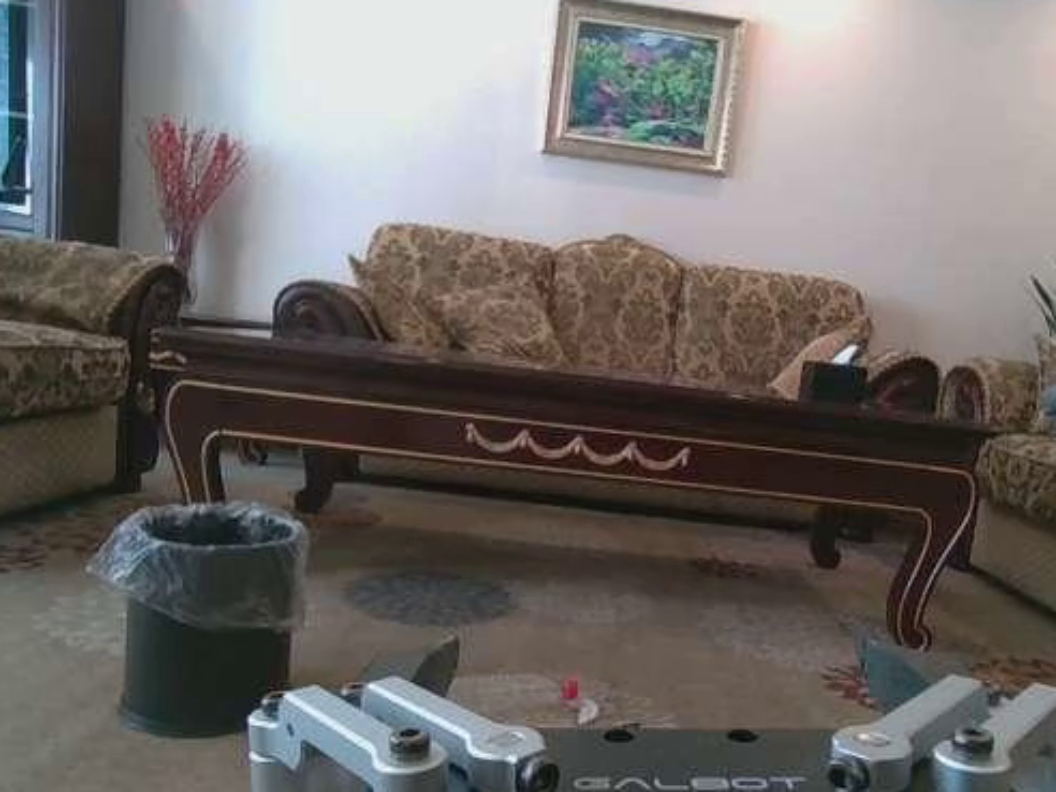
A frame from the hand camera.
(1) Give the true size of the trash bin along its longest axis.
A. 20.7 in
B. 8.2 in
C. 13.1 in
D. 5.2 in
Solution: C
(2) Please tell me the depth of the trash bin as seen from the camera.
A. 41.5 in
B. 16.6 in
C. 26.2 in
D. 65.8 in
Solution: A
